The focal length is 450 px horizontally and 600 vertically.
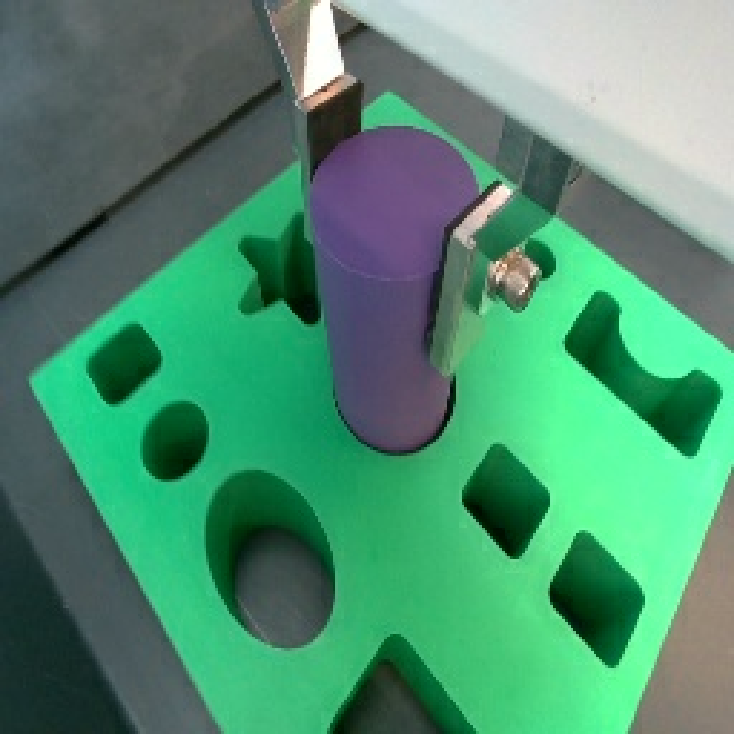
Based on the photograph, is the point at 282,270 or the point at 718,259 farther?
the point at 718,259

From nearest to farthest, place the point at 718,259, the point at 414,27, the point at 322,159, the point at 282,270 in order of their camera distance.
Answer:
the point at 414,27 → the point at 322,159 → the point at 282,270 → the point at 718,259

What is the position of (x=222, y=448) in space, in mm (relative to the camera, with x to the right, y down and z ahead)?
(-54, 23, 178)

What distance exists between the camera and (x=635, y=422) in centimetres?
18.7

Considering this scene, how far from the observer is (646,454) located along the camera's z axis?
0.181 meters

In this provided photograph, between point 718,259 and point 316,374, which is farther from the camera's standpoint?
point 718,259

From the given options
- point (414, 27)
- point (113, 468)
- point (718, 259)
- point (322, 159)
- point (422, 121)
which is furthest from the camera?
point (718, 259)

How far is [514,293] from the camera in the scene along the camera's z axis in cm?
11.0

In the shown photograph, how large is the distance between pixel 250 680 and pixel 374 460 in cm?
7.2

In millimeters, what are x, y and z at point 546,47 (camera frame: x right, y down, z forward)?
(27, -35, 64)

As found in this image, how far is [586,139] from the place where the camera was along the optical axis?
0.064m

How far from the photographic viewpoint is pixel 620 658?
0.493 ft

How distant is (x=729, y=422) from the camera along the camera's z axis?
0.616ft

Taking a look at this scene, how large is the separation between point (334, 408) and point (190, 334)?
0.234ft

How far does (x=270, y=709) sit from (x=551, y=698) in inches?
3.55

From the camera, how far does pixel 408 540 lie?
164 millimetres

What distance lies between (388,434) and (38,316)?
229 millimetres

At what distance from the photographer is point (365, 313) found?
12.8 centimetres

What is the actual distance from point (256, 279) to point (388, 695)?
151 mm

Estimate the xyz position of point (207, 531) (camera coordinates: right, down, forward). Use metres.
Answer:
(-0.057, 0.046, 0.168)

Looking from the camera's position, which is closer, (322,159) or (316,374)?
(322,159)

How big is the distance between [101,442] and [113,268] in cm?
13.8

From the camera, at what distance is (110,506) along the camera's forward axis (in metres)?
0.167
